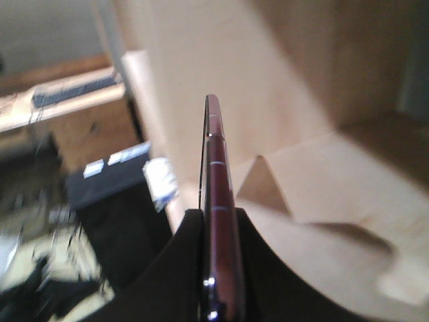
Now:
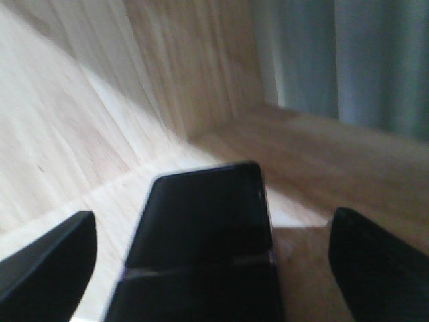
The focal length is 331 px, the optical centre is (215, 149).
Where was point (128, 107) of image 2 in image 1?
[301, 103]
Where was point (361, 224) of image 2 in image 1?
on the gripper
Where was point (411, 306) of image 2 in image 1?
on the gripper
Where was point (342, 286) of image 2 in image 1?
on the gripper
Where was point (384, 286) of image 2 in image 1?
on the gripper
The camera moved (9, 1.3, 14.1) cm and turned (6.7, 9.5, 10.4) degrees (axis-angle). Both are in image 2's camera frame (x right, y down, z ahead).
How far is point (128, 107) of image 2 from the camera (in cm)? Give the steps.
Match in image 1: (301, 103)
Lens distortion: small
Corrected for the turn = (301, 103) rotated by (-6.7, -9.5, -10.4) degrees = (238, 133)
Shift in x = 238 − 128 = 110 px
Pixels from centre = 238 − 215 = 23 px
Depth = (focal length × move right − pixels from centre × move ahead) ÷ shift = (331 × 9 − 23 × 14.1) ÷ 110 = (2979 − 324.3) ÷ 110 = 2654.7 ÷ 110 = 24.1 cm
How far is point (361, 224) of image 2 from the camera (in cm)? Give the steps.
Match in image 1: it moves with the camera, so can't triangulate
Estimated depth ≈ 10.5 cm
